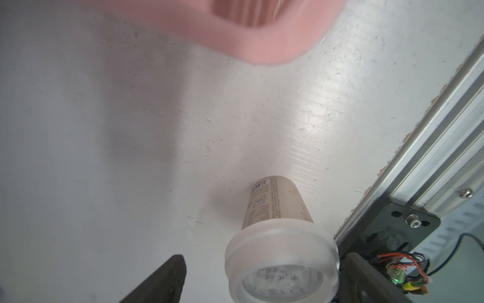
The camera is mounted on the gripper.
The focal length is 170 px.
<question>how much further does the gripper need to advance to be level with the metal rail seen at column 432, row 147</question>
<answer>The approach-axis offset between the TCP and the metal rail seen at column 432, row 147 is 2.7 inches.</answer>
<question>Vertically, in the gripper's view, how far is the metal rail seen at column 432, row 147 from the jaws' center line?</question>
<answer>The vertical component of the metal rail seen at column 432, row 147's offset from the gripper axis, in the wrist image, is 1.3 inches up.</answer>
<question>Which way should I jog the tool to line it up with the metal rail seen at column 432, row 147, left or right?</question>
<answer>The lateral correction needed for the metal rail seen at column 432, row 147 is to the right.</answer>
